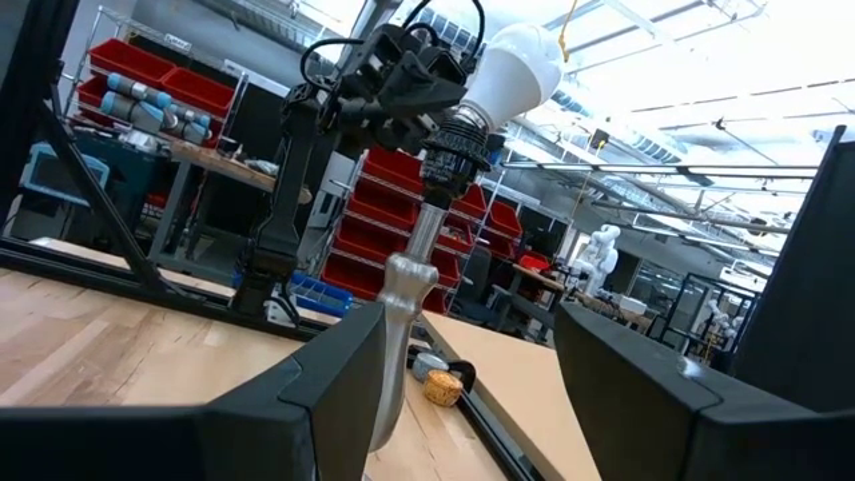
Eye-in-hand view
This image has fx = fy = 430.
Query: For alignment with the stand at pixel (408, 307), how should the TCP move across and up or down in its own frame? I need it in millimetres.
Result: It's 26 millimetres left and 91 millimetres down in the gripper's frame.
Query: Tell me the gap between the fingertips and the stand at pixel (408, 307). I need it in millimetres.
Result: It's 193 millimetres.
